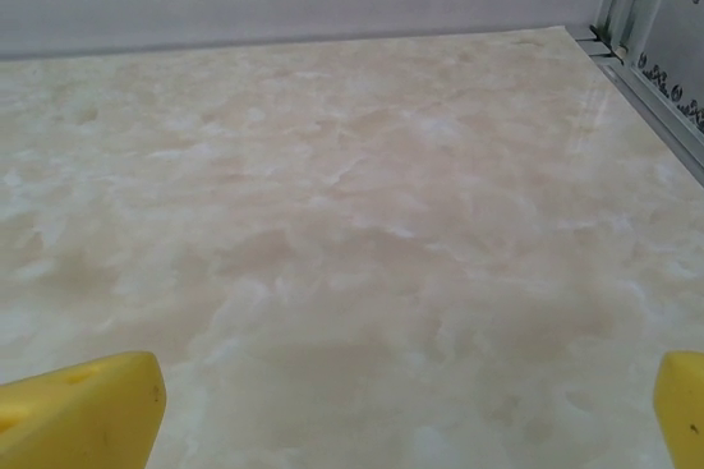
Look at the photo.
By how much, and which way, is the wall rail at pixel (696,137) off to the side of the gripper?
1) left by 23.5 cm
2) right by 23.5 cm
2) right by 23.5 cm
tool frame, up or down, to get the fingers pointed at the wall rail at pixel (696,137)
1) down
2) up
1) down
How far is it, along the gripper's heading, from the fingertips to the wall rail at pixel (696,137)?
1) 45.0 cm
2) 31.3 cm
2) 31.3 cm
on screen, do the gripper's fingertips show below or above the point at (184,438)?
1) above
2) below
1) above
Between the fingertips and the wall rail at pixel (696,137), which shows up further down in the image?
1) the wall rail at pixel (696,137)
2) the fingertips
2) the fingertips
